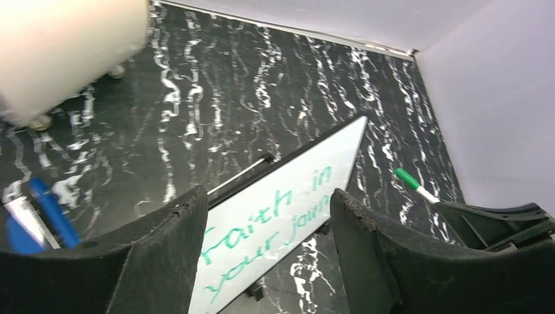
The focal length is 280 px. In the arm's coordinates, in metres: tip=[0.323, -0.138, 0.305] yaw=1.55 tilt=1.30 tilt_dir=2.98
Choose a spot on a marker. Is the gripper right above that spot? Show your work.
Marker: at (427, 195)
Spot straight below the gripper: (209, 225)
Gap right in the picture ≈ 0.329 m
Gap up in the picture ≈ 0.070 m
Picture right, in the arm's axes = (cos(yaw), sin(yaw)) = (cos(1.55), sin(1.55)) = (0.021, 1.000)
Picture up, in the arm's axes = (-sin(yaw), cos(yaw)) = (-1.000, 0.021)
Move = gap right · picture right + gap up · picture up = 0.329 · (0.021, 1.000) + 0.070 · (-1.000, 0.021) = (-0.063, 0.330) m
Goal = tip + move = (0.323, -0.138) + (-0.063, 0.330) = (0.260, 0.192) m
Length of the move = √((-0.063)² + 0.330²) = 0.336 m
Lined up (within 0.02 m)? 0.336 ≥ 0.02, so no
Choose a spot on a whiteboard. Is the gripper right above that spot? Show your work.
Whiteboard: at (270, 216)
Spot straight below the gripper: (209, 225)
Gap right in the picture ≈ 0.080 m
Gap up in the picture ≈ 0.023 m
Picture right, in the arm's axes = (cos(yaw), sin(yaw)) = (cos(1.55), sin(1.55)) = (0.021, 1.000)
Picture up, in the arm's axes = (-sin(yaw), cos(yaw)) = (-1.000, 0.021)
Move = gap right · picture right + gap up · picture up = 0.080 · (0.021, 1.000) + 0.023 · (-1.000, 0.021) = (-0.021, 0.080) m
Goal = tip + move = (0.323, -0.138) + (-0.021, 0.080) = (0.302, -0.058) m
Length of the move = √((-0.021)² + 0.080²) = 0.083 m
Lined up (within 0.02 m)? 0.083 ≥ 0.02, so no
